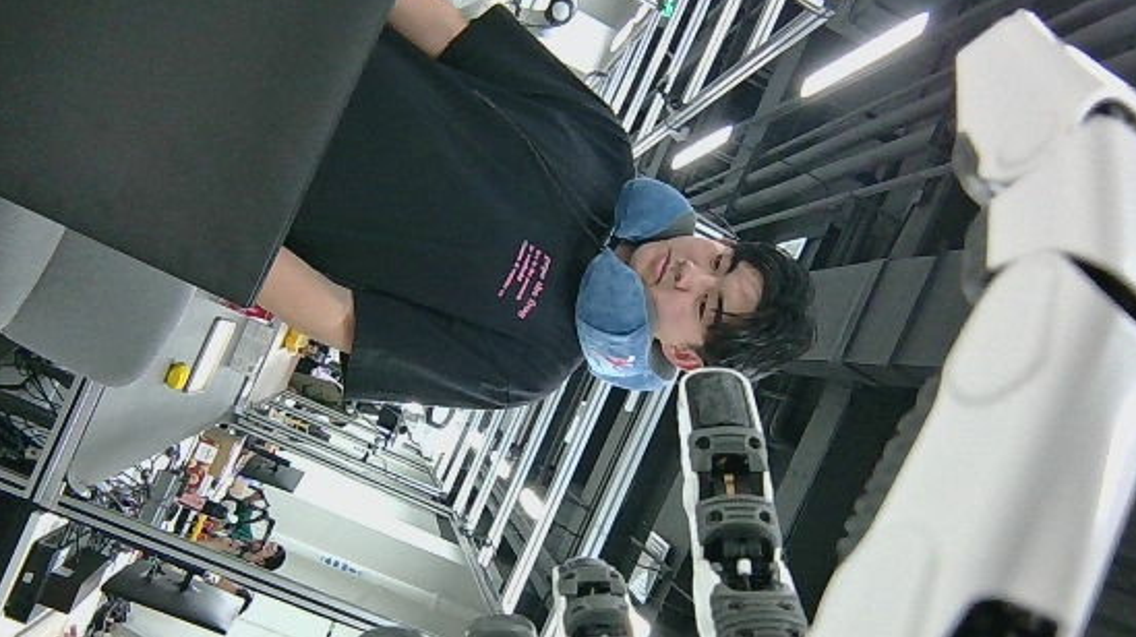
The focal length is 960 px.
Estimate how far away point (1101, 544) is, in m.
0.072
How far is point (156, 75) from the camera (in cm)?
60.3
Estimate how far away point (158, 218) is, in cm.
60.6
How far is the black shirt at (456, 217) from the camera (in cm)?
113.4
